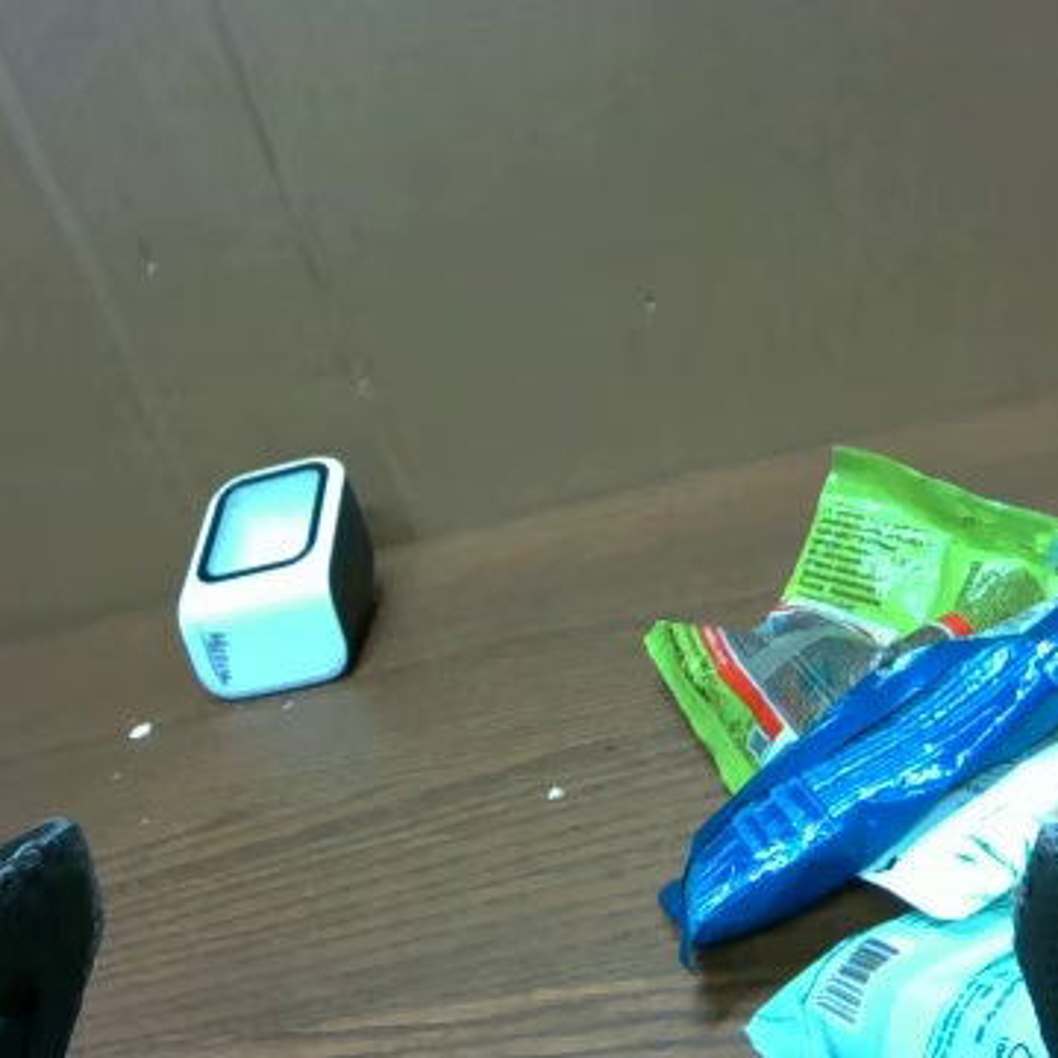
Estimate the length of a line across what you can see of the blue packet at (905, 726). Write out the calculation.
Real span ≈ 4.3 cm
Edge pixels: (871, 679), (950, 788)
Span in the image = √((950 - 871)² + (788 - 679)²) = 135 px
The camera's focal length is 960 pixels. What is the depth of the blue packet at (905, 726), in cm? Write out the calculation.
Depth = focal length · real span / span in the image = 960 · 4.3 / 135 = 30.6 cm
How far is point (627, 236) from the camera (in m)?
0.565
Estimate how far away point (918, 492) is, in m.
0.394
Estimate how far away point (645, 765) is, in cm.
38.9
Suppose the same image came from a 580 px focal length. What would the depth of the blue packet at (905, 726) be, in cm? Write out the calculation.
Depth = focal length · real span / span in the image = 580 · 4.3 / 135 = 18.5 cm
